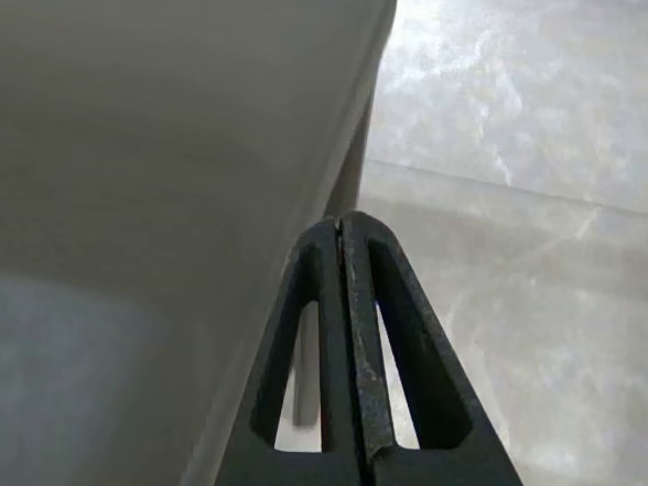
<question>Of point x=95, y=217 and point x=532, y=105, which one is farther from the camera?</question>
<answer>point x=532, y=105</answer>
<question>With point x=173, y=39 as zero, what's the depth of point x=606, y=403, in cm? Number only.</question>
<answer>57.0</answer>
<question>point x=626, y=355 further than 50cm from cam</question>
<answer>yes</answer>
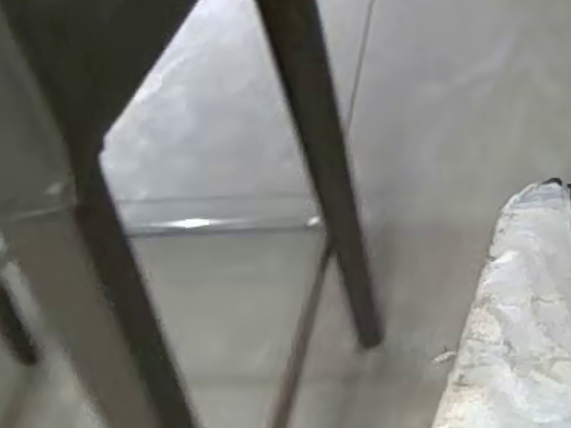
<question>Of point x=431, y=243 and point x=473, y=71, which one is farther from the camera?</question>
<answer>point x=473, y=71</answer>
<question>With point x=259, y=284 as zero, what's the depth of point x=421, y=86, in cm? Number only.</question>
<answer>28.3</answer>
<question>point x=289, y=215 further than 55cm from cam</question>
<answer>yes</answer>
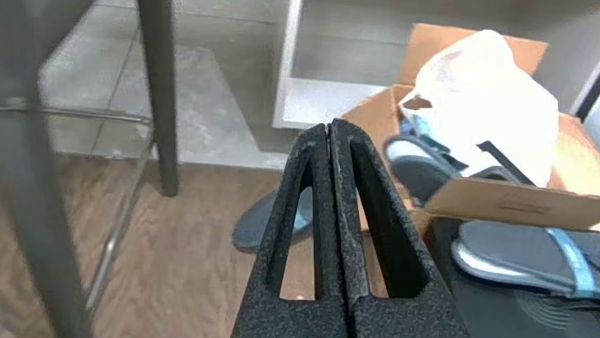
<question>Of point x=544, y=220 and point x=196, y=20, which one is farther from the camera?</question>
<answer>point x=196, y=20</answer>
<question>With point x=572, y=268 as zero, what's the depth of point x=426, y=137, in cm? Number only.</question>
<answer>20.9</answer>
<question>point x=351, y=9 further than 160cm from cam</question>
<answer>no</answer>
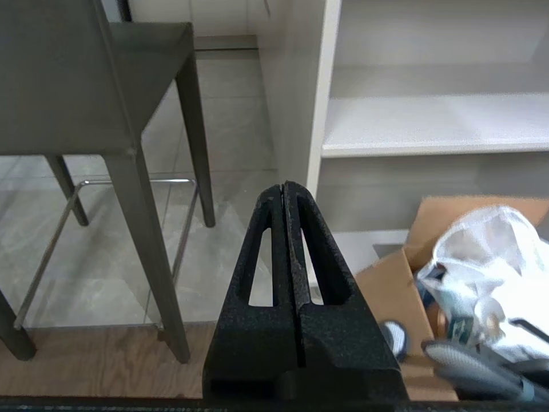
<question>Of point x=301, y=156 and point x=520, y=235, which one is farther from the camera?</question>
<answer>point x=301, y=156</answer>
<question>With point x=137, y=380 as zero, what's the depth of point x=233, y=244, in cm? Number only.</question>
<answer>30.1</answer>
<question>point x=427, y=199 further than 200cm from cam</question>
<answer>no</answer>
